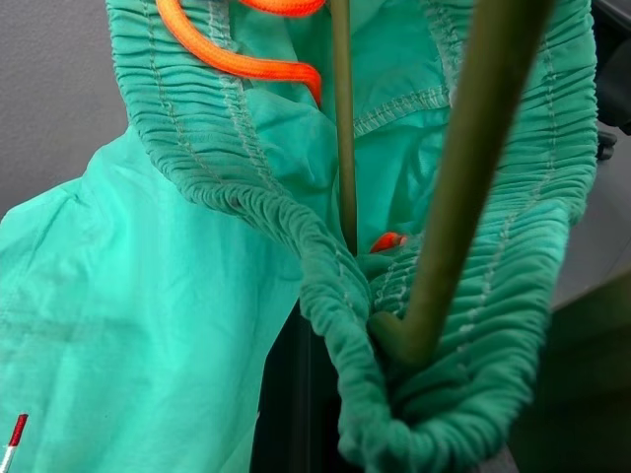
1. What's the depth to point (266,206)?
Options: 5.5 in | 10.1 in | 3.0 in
3.0 in
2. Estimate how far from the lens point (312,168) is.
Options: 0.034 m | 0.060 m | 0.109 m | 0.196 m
0.109 m
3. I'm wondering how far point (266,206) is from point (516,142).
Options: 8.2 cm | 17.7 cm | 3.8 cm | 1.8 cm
8.2 cm
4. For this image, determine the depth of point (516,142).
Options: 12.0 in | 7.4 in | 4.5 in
4.5 in
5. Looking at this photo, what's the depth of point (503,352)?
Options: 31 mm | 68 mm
68 mm
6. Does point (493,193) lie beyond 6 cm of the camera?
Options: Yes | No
Yes
